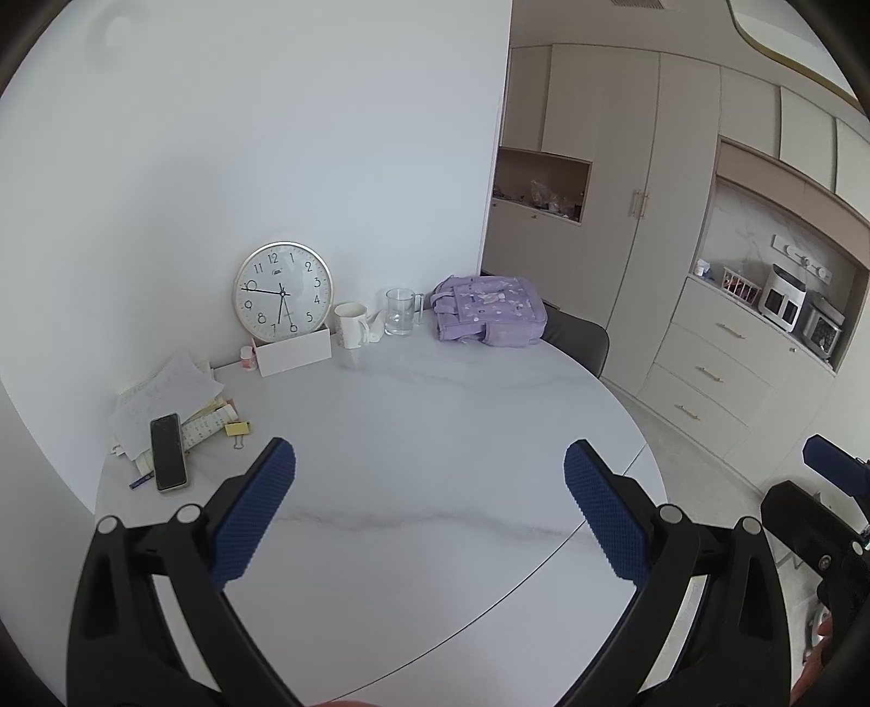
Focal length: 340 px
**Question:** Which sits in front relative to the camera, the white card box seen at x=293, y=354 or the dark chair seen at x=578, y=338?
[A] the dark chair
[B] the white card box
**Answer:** [B] the white card box

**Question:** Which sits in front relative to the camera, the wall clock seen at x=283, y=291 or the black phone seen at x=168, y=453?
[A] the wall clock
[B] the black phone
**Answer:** [B] the black phone

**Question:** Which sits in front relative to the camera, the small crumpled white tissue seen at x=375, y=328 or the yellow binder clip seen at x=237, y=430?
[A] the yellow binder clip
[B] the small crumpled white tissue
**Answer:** [A] the yellow binder clip

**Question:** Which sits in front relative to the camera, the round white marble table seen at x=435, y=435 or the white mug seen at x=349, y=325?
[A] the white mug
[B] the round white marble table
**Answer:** [B] the round white marble table

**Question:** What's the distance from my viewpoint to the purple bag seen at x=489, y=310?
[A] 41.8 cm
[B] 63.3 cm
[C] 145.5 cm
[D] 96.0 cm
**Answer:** [D] 96.0 cm

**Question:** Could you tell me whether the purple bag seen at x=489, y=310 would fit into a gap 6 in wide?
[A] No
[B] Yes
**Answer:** [A] No

